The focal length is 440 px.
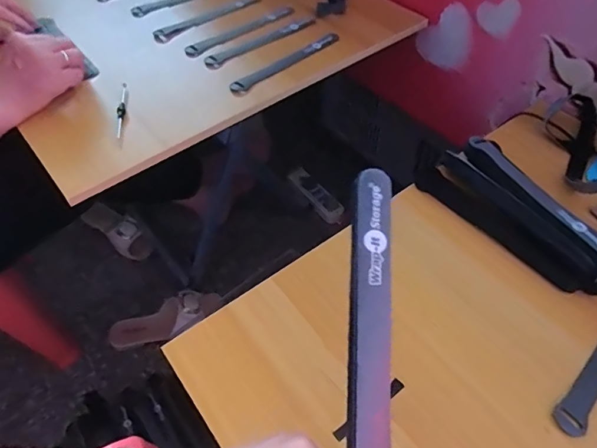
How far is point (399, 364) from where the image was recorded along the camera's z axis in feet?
1.299

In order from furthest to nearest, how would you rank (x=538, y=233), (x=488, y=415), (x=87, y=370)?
(x=87, y=370) → (x=538, y=233) → (x=488, y=415)

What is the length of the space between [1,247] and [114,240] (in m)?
0.413

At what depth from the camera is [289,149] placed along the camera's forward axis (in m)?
1.221

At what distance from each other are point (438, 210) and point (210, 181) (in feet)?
2.033

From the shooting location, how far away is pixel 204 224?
1.078m

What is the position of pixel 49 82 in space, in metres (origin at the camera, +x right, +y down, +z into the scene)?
(-0.324, -0.184, 0.575)

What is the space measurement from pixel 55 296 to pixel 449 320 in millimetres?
919

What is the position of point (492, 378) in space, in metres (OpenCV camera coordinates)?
(0.172, 0.137, 0.393)

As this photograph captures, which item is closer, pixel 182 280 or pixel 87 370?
pixel 87 370

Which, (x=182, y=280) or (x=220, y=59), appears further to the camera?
(x=182, y=280)

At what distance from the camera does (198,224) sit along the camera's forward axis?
107.5 centimetres

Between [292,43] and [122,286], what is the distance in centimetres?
69.2

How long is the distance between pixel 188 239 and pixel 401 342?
2.489 ft

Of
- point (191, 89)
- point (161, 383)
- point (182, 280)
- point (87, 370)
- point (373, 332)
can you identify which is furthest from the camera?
point (182, 280)

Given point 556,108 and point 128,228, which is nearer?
point 556,108

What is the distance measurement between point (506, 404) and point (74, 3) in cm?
105.5

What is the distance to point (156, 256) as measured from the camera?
1.067 meters

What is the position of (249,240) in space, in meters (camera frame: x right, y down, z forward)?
(-0.140, 0.048, 1.270)

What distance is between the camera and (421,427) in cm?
36.5

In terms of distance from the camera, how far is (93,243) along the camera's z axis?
1.067 metres

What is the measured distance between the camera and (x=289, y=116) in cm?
116.6

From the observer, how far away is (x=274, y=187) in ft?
4.098
